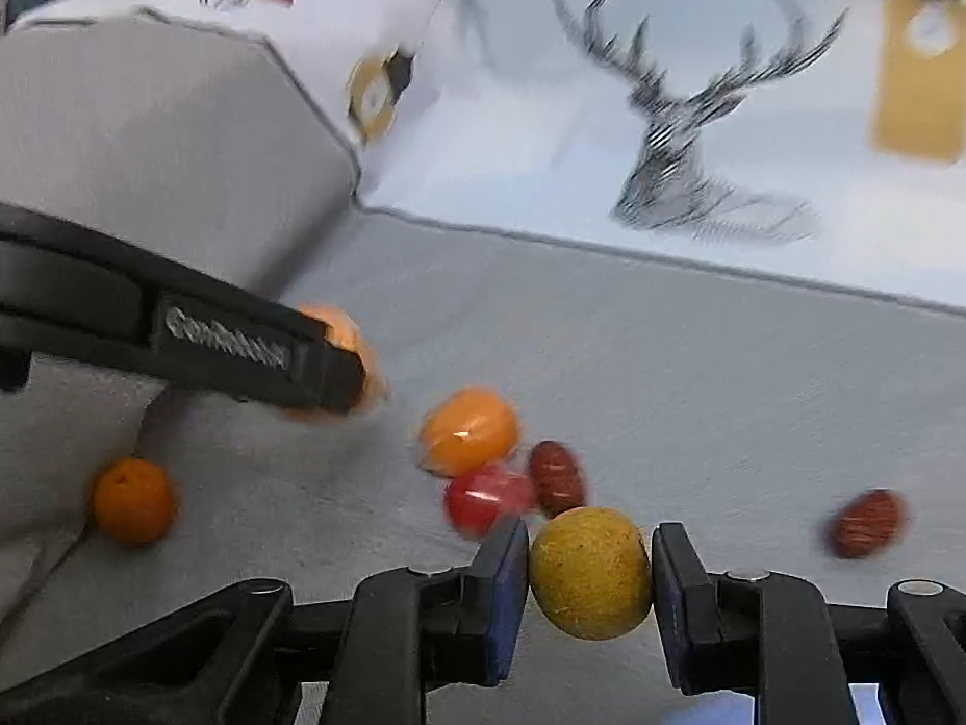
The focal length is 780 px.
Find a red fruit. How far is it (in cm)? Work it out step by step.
Position in the image: (490, 492)
Edge pixels: (449, 518), (526, 476)
Span in pixels = sqrt((526 - 449)^2 + (518 - 476)^2) = 88 px
Real span: about 3.4 cm
Distance = focal length * real span / span in pixels = 780 * 3.4 / 88 = 30.1 cm
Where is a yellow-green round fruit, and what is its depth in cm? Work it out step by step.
Position in the image: (588, 567)
Edge pixels: (589, 507), (589, 640)
Span in pixels = 640 - 507 = 133 px
Real span: about 2.4 cm
Distance = focal length * real span / span in pixels = 780 * 2.4 / 133 = 14.1 cm
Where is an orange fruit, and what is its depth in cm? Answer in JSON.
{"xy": [131, 492], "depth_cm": 29.0}
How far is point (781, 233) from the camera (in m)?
0.445
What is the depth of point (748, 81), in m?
0.483
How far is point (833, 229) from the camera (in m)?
0.444
